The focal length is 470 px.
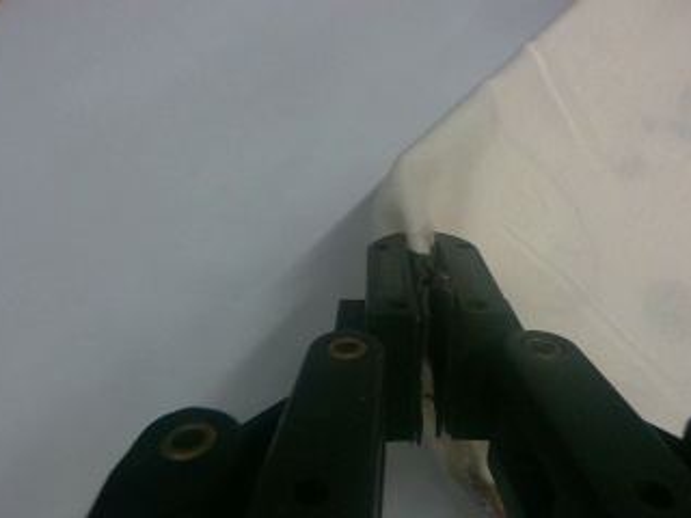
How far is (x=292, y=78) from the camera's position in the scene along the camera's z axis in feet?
0.665

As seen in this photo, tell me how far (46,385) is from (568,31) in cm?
24.9

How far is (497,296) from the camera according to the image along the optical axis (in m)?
0.085

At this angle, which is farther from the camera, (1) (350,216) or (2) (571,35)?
(2) (571,35)

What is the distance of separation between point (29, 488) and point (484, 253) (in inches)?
6.17

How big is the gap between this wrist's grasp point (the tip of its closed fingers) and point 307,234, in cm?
6.6

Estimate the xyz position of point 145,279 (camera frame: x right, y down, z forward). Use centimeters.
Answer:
(-6.9, 0.7, 16.6)

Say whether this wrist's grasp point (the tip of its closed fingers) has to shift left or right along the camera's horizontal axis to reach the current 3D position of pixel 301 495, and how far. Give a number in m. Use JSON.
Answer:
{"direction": "left", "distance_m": 0.021}

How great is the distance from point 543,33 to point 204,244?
173 millimetres

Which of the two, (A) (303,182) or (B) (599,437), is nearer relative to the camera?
(B) (599,437)

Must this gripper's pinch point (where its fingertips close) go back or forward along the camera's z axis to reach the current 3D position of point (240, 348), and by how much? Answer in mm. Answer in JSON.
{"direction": "forward", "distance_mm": 40}

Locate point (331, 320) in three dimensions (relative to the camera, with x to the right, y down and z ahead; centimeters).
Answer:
(-0.4, 2.0, 15.4)

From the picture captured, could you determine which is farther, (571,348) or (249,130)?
(249,130)

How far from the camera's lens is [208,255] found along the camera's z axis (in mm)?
168

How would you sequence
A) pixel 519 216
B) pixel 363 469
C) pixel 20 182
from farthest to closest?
pixel 20 182 → pixel 519 216 → pixel 363 469

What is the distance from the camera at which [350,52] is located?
0.681ft

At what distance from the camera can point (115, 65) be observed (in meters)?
0.212

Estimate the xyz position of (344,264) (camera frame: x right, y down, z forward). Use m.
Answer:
(0.000, 0.002, 0.163)

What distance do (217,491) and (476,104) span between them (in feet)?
0.549

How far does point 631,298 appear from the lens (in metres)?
0.150

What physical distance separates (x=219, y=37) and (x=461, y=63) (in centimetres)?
11.0

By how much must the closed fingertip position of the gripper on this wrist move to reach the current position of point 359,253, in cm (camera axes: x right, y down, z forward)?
(-1.1, -0.9, 5.2)

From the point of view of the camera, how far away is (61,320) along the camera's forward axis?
6.38 inches

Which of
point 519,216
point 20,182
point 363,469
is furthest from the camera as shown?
point 20,182

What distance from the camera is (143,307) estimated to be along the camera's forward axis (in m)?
0.162

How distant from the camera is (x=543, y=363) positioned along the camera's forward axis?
6.8cm
